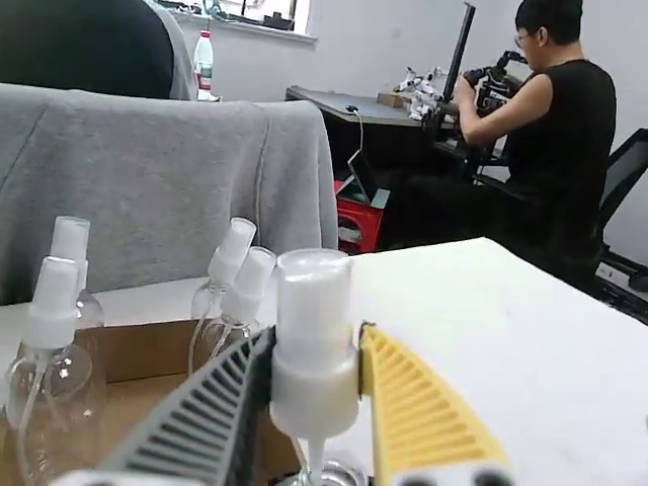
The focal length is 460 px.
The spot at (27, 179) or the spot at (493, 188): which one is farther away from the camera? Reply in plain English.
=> Between the spot at (27, 179) and the spot at (493, 188), the more distant from the lens is the spot at (493, 188).
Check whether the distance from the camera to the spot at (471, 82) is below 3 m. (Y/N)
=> Y.
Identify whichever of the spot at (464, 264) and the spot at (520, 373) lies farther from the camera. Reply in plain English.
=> Of the spot at (464, 264) and the spot at (520, 373), the one with the larger depth is the spot at (464, 264).
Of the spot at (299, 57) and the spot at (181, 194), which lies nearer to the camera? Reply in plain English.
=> In this photo, of the spot at (299, 57) and the spot at (181, 194), the one closer to the camera is the spot at (181, 194).
